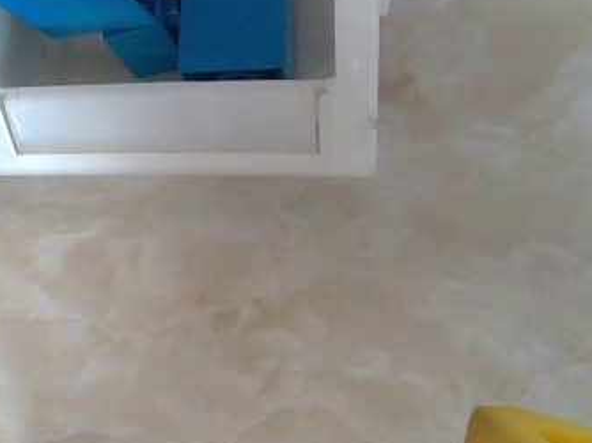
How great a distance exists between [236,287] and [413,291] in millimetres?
54

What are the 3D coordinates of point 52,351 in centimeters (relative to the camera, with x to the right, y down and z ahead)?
(-8.0, 4.3, 22.3)

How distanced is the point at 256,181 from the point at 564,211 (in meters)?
0.092

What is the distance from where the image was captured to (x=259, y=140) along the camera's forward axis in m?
0.190

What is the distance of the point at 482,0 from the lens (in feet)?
0.753

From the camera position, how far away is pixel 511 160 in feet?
0.718

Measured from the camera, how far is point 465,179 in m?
0.219

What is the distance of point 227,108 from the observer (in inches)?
7.35

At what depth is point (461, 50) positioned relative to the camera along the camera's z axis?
8.95 inches

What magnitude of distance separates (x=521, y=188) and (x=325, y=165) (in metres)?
0.064

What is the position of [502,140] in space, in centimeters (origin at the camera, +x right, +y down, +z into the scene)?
(6.2, -2.5, 22.0)

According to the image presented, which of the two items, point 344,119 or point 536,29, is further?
point 536,29

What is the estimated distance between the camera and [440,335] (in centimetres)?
21.1

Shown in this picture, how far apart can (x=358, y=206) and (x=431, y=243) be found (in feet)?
0.080

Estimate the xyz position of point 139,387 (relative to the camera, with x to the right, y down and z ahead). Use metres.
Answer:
(-0.049, 0.052, 0.218)

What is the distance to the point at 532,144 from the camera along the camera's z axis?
0.719 feet

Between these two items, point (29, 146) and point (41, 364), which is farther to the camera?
point (41, 364)

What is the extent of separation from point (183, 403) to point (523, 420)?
0.143m

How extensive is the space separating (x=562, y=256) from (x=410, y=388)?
5.8 centimetres

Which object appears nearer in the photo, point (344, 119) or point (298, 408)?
point (344, 119)

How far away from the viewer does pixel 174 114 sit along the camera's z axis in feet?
0.619
